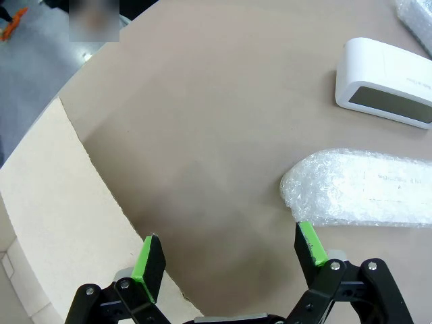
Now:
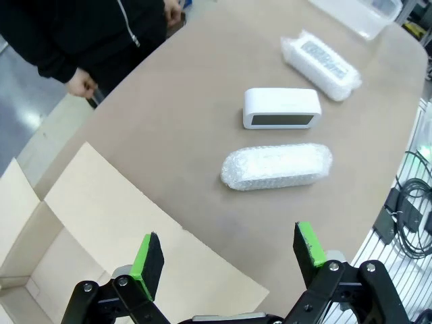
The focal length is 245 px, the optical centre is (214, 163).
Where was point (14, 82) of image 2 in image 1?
[62, 20]
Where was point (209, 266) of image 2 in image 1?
out of view
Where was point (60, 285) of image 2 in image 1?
[33, 273]
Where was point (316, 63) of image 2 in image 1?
out of view
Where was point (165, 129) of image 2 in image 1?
[200, 82]
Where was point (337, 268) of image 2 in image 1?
on the gripper
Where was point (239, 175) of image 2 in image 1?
[320, 207]
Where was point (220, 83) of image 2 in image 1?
[301, 24]
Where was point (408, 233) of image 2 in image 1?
out of view
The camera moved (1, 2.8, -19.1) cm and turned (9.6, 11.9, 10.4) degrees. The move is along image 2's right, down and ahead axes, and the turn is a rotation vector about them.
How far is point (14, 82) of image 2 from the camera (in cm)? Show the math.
Same point in image 1: (62, 20)
Lens distortion: too large to triangulate
Depth by eye ≈ 161.5 cm
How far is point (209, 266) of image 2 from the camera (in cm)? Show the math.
Same point in image 1: out of view, so can't triangulate
Depth by eye ≈ 29.2 cm
